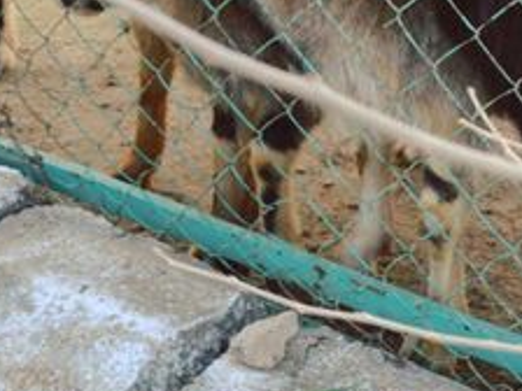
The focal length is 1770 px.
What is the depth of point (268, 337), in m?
3.133
